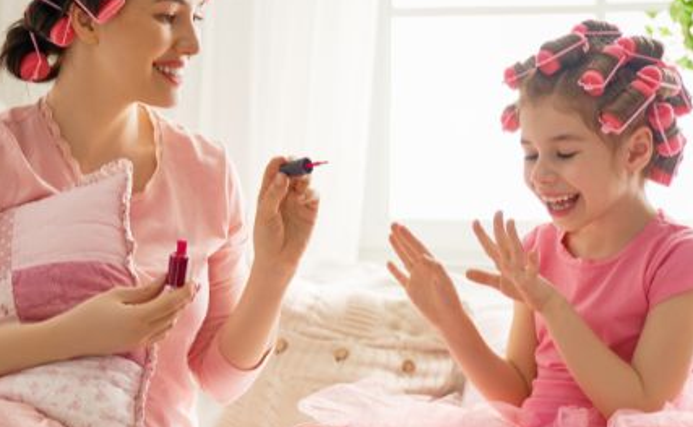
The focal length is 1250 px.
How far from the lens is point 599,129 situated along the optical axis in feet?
5.08

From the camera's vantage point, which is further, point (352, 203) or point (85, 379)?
point (352, 203)

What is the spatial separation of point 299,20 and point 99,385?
1.46 meters

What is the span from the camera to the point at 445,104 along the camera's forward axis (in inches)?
114

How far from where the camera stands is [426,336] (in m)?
2.12

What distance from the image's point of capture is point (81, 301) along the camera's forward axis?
4.66 ft

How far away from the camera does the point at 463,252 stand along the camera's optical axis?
2746 mm

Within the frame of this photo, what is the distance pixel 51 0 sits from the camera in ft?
5.13

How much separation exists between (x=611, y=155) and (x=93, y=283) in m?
0.65

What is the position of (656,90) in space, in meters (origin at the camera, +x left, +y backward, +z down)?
(-0.38, -1.56, -0.15)

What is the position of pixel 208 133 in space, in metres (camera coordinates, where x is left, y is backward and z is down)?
(0.30, -2.67, -0.17)

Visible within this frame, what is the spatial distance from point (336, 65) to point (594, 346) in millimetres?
1354

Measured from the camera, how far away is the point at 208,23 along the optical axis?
2.70m

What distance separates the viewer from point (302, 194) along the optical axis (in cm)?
158

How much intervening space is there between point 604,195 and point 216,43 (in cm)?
133

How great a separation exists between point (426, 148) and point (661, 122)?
52.0 inches

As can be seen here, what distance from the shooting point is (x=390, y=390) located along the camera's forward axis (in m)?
2.05

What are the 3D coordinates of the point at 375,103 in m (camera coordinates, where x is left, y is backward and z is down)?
(-0.07, -2.88, -0.25)

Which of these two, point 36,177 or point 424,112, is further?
point 424,112

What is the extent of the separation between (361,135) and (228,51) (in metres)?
0.34

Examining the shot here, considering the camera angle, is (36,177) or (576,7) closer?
(36,177)

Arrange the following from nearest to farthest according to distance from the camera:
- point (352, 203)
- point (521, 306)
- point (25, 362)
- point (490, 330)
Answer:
point (25, 362)
point (521, 306)
point (490, 330)
point (352, 203)

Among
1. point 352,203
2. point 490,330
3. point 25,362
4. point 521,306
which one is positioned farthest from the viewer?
point 352,203
